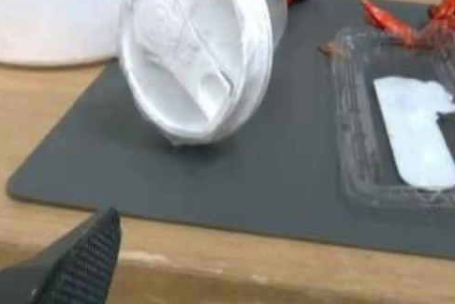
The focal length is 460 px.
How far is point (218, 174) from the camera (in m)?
0.258
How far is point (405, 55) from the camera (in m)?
0.379
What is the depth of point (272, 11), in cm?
33.1
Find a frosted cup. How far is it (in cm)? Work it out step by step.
Pixel: (198, 35)
Edges: (120, 18), (273, 62)
Span in the image = √((273 − 120)² + (62 − 18)²) = 159 px
Physical span ≈ 8.5 cm
Distance = focal length × physical span ÷ span in the image = 460 × 8.5 ÷ 159 = 24.6 cm
